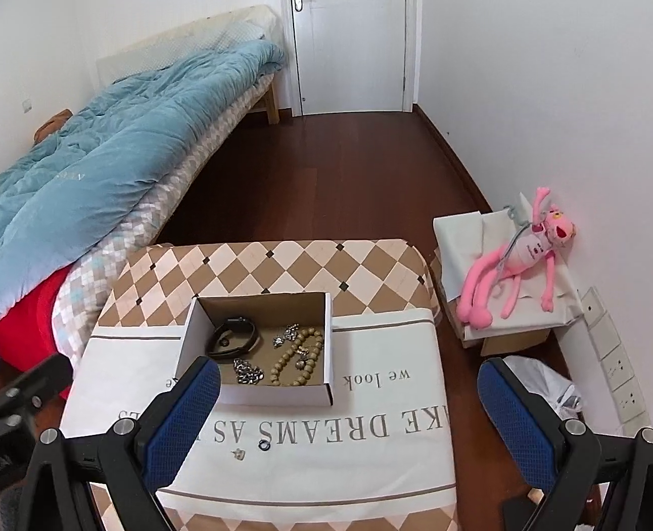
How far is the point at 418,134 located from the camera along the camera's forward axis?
1.883 metres

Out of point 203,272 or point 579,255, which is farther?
point 579,255

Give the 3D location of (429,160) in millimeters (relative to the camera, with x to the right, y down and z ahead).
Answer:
(580, -603, 1634)

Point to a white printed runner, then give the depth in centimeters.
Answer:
(376, 457), 29.6 centimeters

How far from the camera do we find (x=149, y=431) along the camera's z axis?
64 mm

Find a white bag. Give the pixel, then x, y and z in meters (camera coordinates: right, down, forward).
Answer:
(548, 382), at (0.519, 0.276, 0.561)

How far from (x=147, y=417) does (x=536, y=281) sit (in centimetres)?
91.4

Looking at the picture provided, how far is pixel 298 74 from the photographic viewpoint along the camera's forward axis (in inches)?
78.46

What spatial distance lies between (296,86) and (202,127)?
1455 millimetres

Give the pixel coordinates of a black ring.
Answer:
(264, 445)

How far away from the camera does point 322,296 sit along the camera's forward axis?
1.247 feet

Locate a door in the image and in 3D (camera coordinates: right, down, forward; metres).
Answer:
(345, 17), at (0.100, -1.726, 1.666)

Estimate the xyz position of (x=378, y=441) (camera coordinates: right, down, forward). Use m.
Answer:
(0.056, 0.199, 0.308)

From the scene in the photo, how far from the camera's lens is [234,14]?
5.117ft

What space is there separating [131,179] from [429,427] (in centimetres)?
75.4

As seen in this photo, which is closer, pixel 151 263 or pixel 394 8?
pixel 151 263

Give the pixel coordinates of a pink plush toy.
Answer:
(517,260)

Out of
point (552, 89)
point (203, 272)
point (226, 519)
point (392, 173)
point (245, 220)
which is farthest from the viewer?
point (392, 173)

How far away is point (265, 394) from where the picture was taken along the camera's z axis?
315 millimetres

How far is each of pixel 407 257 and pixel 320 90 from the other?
81.55 inches

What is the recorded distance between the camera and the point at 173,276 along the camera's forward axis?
51.5 centimetres

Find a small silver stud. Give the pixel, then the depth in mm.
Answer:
[239, 453], 306 mm

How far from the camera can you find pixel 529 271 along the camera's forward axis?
74.4 cm
